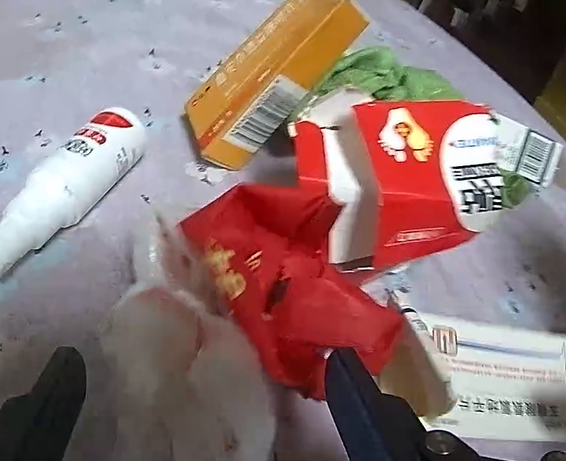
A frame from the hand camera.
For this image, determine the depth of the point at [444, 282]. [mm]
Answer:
212 mm
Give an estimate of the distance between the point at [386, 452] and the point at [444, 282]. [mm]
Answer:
149 mm
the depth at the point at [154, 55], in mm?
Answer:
298 mm
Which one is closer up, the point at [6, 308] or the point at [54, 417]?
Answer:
the point at [54, 417]
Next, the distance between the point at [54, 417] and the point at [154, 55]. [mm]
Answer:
279 mm
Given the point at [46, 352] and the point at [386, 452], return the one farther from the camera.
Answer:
the point at [46, 352]
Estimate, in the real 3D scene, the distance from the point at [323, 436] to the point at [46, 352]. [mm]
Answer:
103 mm
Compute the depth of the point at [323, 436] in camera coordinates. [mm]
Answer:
144 mm
